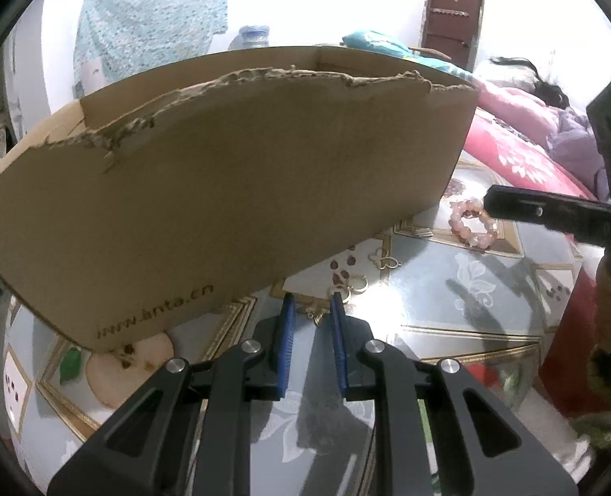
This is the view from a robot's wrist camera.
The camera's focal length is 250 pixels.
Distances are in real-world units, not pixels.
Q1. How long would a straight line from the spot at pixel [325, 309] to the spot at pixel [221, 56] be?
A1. 269 millimetres

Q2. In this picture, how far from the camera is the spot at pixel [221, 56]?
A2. 196 millimetres

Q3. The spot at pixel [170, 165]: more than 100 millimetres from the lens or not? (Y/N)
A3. N

